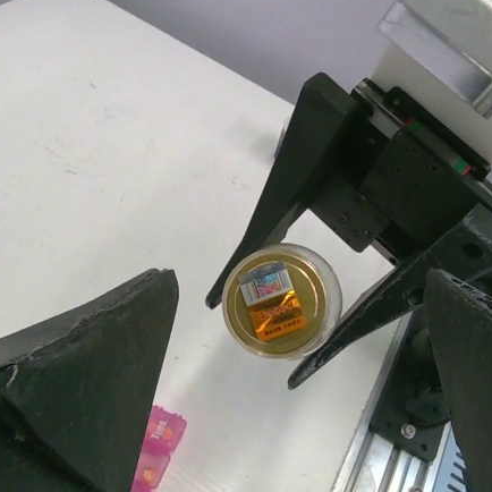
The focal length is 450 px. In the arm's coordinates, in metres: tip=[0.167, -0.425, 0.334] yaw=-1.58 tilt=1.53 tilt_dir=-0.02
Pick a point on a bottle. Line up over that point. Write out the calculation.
Bottle: pixel (280, 302)
Spot straight below the gripper: (287, 297)
Offset right in the picture ~ -0.002 m
Offset up in the picture ~ -0.002 m
Picture right, in the arm's axes = (cos(yaw), sin(yaw)) = (cos(-1.58), sin(-1.58)) = (-0.009, -1.000)
Picture up, in the arm's axes = (-sin(yaw), cos(yaw)) = (1.000, -0.009)
Move = offset right * picture right + offset up * picture up = -0.002 * (-0.009, -1.000) + (-0.002) * (1.000, -0.009) = (-0.002, 0.002) m
Goal = tip + move = (0.167, -0.425) + (-0.002, 0.002) = (0.165, -0.423) m
Length of the move = sqrt((-0.002)**2 + 0.002**2) = 0.003 m
Lined up already (within 0.02 m)? 0.003 < 0.02, so yes
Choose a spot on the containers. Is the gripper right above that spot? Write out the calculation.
Containers: pixel (155, 447)
Spot straight below the gripper: (287, 297)
Offset right in the picture ~ -0.043 m
Offset up in the picture ~ -0.004 m
Picture right, in the arm's axes = (cos(yaw), sin(yaw)) = (cos(-1.58), sin(-1.58)) = (-0.009, -1.000)
Picture up, in the arm's axes = (-sin(yaw), cos(yaw)) = (1.000, -0.009)
Move = offset right * picture right + offset up * picture up = -0.043 * (-0.009, -1.000) + (-0.004) * (1.000, -0.009) = (-0.004, 0.043) m
Goal = tip + move = (0.167, -0.425) + (-0.004, 0.043) = (0.163, -0.382) m
Length of the move = sqrt((-0.004)**2 + 0.043**2) = 0.043 m
Lined up (within 0.02 m)? 0.043 >= 0.02, so no
